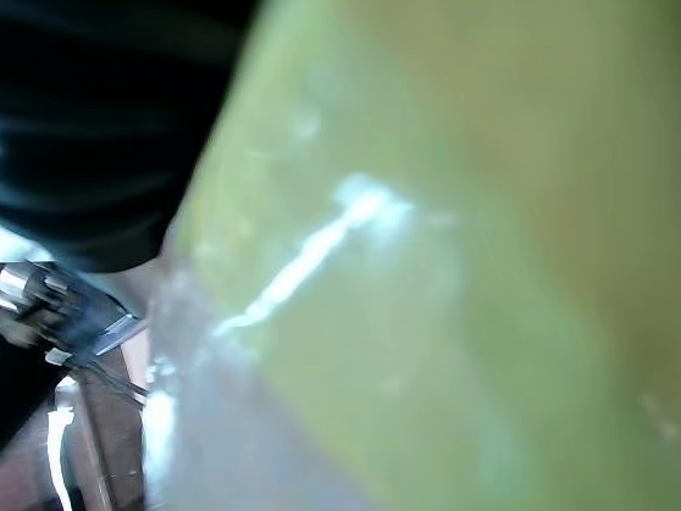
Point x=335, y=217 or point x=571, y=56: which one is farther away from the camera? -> It's point x=335, y=217.
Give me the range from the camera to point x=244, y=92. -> That's 8.2 cm.
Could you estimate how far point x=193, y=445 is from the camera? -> Somewhere near 10.3 cm.
